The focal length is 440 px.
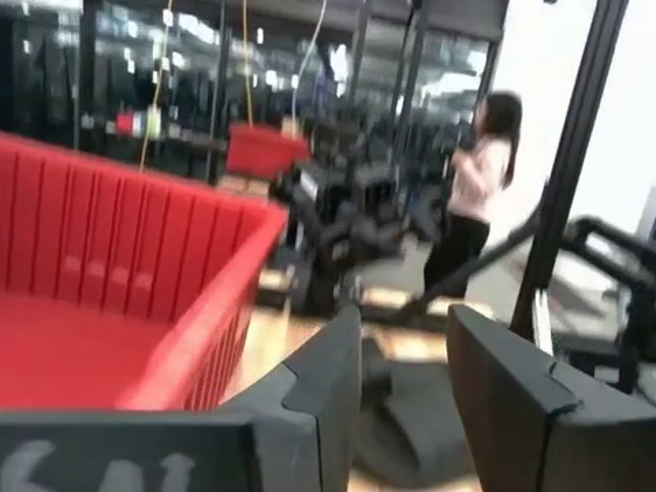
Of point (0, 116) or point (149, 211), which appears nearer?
point (149, 211)

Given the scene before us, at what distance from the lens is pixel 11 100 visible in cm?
460.7

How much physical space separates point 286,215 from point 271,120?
3.902 m

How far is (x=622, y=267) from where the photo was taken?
0.759 m

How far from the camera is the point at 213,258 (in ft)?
2.033

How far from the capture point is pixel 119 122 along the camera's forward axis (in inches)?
179.80

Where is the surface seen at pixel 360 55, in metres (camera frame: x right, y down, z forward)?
(0.281, -1.632, 3.783)

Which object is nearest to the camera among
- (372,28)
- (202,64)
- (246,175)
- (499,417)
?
(499,417)

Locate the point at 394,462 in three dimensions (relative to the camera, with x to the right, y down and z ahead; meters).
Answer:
(0.064, 0.208, 0.417)

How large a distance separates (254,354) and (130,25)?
4.625 meters

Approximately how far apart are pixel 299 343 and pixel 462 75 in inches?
147.24

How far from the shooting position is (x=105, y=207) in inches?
23.84

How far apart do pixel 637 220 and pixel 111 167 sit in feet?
13.339

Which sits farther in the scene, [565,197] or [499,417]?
[565,197]

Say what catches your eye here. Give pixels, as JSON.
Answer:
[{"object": "person", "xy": [474, 193]}]

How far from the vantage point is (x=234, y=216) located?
0.599 meters

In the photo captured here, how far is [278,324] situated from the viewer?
0.738m

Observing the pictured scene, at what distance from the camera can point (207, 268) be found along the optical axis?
0.625 meters
